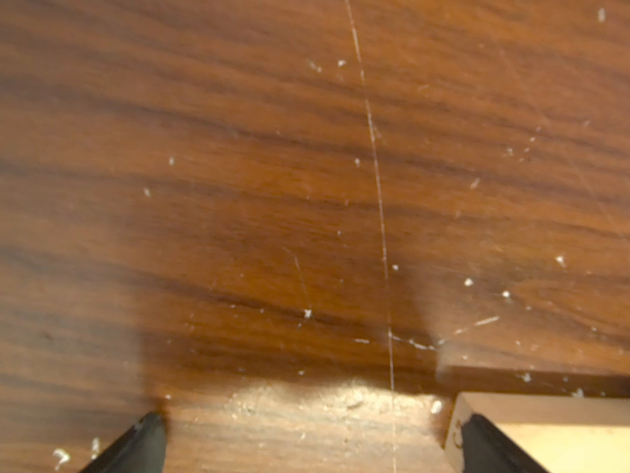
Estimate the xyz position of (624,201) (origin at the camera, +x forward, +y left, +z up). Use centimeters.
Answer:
(9.8, -9.8, 1.0)

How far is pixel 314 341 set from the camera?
9.5cm

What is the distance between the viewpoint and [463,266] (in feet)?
0.315

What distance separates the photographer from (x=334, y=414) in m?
0.102

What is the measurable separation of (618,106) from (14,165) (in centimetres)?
16.4

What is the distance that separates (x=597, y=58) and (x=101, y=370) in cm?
16.4

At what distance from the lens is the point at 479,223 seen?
3.68 inches

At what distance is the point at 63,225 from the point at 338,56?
82mm

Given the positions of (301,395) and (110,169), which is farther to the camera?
(301,395)

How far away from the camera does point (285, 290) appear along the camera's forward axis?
0.295ft

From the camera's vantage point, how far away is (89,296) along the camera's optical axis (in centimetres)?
8.3

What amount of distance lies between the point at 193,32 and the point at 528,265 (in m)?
0.114

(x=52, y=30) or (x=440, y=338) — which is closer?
(x=52, y=30)

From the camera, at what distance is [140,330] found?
8.7 cm

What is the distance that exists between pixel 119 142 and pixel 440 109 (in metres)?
0.085

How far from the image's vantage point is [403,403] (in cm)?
10.5

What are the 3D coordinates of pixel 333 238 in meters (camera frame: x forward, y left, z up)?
(0.088, -0.005, -0.001)

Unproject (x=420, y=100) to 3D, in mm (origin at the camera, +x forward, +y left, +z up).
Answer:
(83, -28, 34)

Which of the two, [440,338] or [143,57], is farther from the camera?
[440,338]

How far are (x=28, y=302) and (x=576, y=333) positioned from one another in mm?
172

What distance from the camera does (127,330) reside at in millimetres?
86
